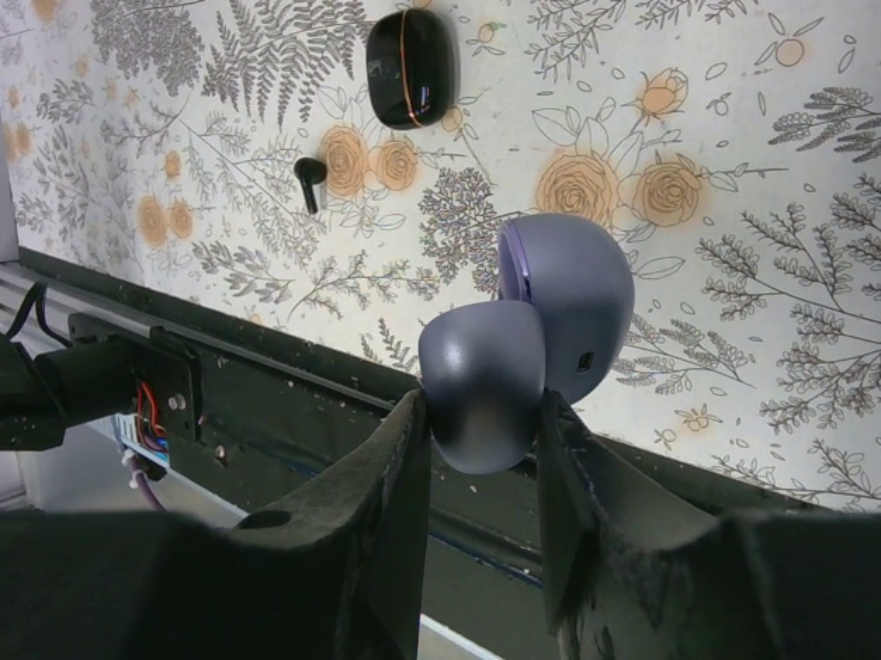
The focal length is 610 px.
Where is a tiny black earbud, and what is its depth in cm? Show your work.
Location: (309, 169)
Edge pixels: (310, 159), (310, 214)
Size in pixels = 214 - 159 = 55 px
True size: about 3.1 cm
Depth = focal length * true size / size in pixels = 610 * 3.1 / 55 = 34.4 cm
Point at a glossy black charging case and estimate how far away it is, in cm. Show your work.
Location: (409, 48)
Edge pixels: (367, 71), (453, 66)
Size in pixels = sqrt((453 - 367)^2 + (71 - 66)^2) = 86 px
True size: about 4.2 cm
Depth = focal length * true size / size in pixels = 610 * 4.2 / 86 = 29.8 cm
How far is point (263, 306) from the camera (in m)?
0.41
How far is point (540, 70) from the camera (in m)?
0.27
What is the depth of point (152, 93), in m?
0.43
